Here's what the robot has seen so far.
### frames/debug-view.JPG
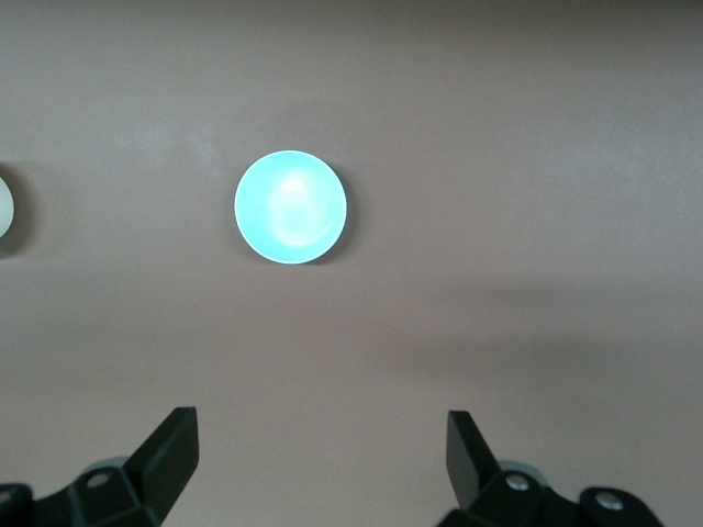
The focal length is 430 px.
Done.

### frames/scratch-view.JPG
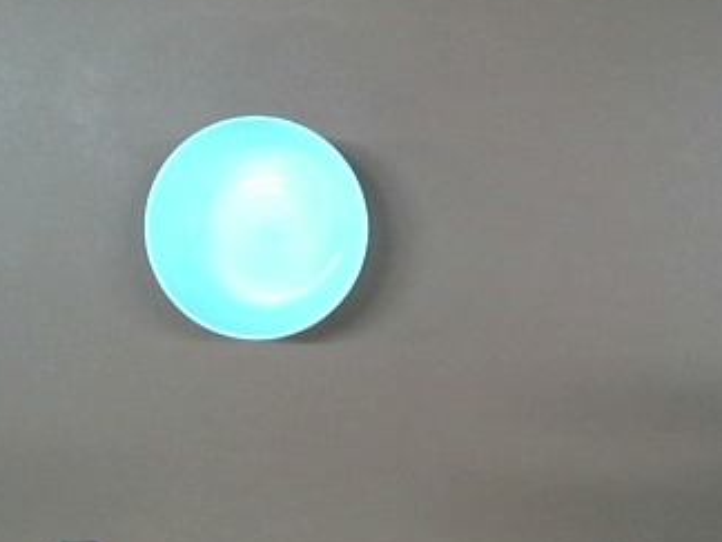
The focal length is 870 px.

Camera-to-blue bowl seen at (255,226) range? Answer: Looks like 496 millimetres.
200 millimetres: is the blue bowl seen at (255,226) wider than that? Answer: no
